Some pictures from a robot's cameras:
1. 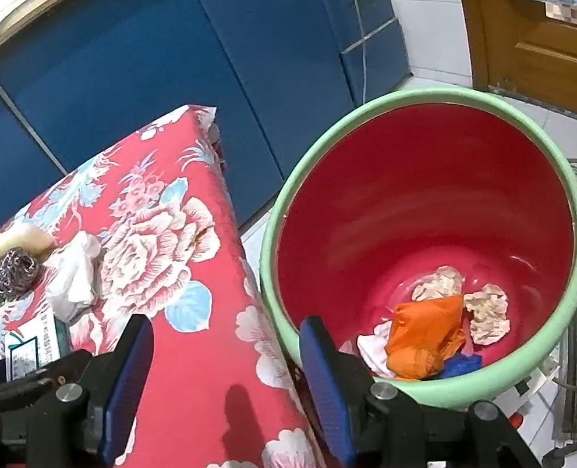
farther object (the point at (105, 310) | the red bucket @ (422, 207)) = The red bucket @ (422, 207)
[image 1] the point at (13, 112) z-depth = 50.4cm
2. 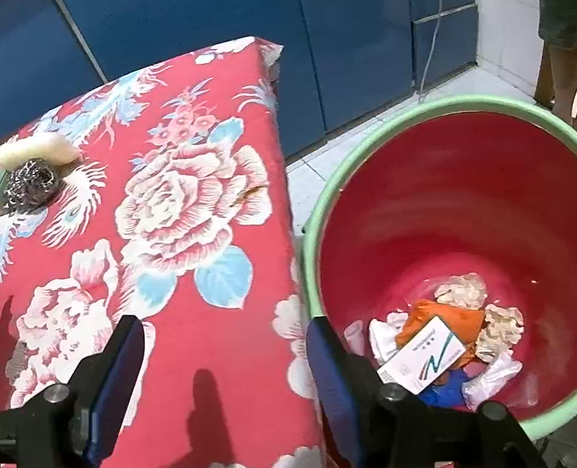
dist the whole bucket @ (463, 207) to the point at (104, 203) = 33.9cm
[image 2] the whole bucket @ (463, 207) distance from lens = 34.3cm
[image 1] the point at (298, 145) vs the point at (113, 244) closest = The point at (113, 244)
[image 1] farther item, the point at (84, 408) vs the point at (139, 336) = The point at (139, 336)
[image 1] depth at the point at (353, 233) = 37.9cm
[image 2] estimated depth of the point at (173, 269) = 19.8cm
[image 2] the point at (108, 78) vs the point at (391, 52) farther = The point at (391, 52)
